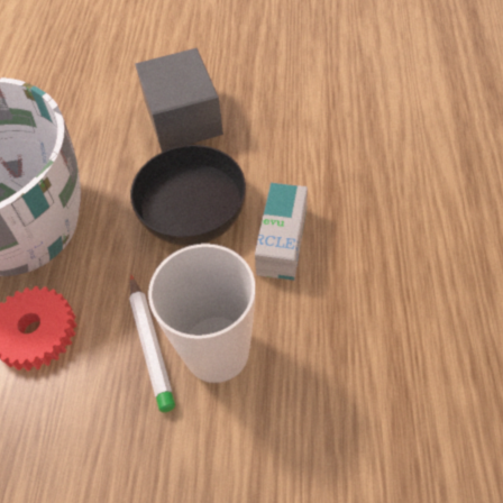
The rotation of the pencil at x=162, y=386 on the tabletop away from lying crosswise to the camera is 71 degrees.
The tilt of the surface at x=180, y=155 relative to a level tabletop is 81 degrees.
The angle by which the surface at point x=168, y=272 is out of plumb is 4 degrees.
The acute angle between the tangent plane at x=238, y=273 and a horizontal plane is 86 degrees.
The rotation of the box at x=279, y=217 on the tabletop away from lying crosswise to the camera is 79 degrees.
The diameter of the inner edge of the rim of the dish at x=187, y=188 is 7 cm.
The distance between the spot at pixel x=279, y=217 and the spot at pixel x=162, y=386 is 12 cm.
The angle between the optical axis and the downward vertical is 32 degrees.
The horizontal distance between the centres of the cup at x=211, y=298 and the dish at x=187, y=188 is 10 cm.
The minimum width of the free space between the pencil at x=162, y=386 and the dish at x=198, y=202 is 3 cm.
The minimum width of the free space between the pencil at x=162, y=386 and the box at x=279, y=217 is 7 cm.
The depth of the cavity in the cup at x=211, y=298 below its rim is 6 cm.
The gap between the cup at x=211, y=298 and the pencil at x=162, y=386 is 1 cm.
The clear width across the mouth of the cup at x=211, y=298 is 5 cm.
